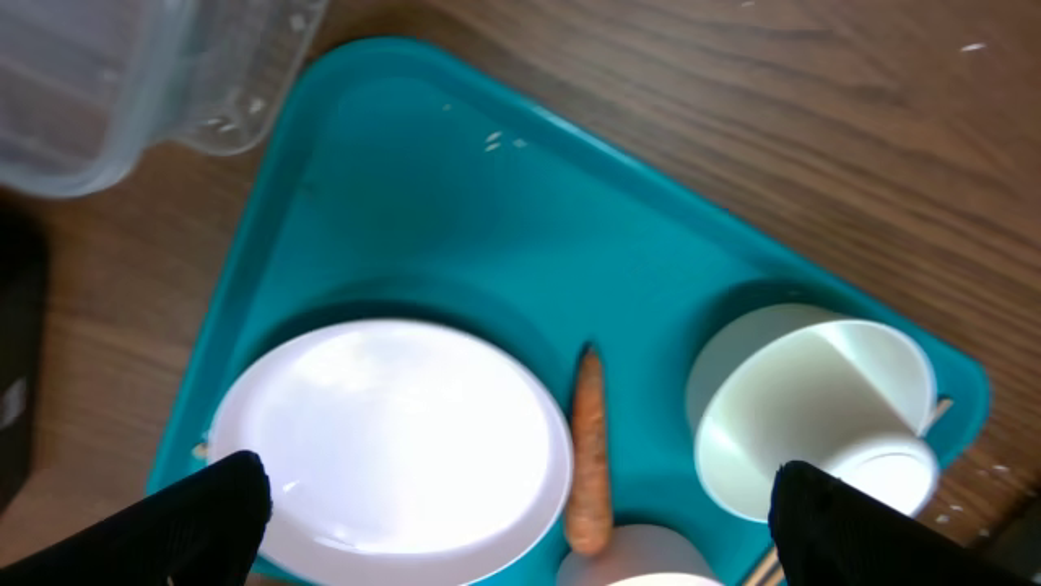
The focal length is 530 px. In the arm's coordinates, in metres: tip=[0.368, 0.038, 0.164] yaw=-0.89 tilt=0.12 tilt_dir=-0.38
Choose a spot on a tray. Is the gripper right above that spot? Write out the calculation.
Tray: pixel (446, 210)
Going straight down, the gripper lands at: (484, 227)
Gap right in the picture ≈ -0.017 m
Gap up in the picture ≈ 0.009 m
Picture right, in the arm's axes = (cos(yaw), sin(yaw)) = (cos(-0.89), sin(-0.89)) = (0.629, -0.777)
Picture up, in the arm's axes = (-sin(yaw), cos(yaw)) = (0.777, 0.629)
Move = gap right * picture right + gap up * picture up = -0.017 * (0.629, -0.777) + 0.009 * (0.777, 0.629) = (-0.004, 0.019) m
Goal = tip + move = (0.368, 0.038) + (-0.004, 0.019) = (0.364, 0.057) m
Length of the move = sqrt((-0.004)^2 + 0.019^2) = 0.019 m
Lined up (within 0.02 m)? 0.019 < 0.02, so yes
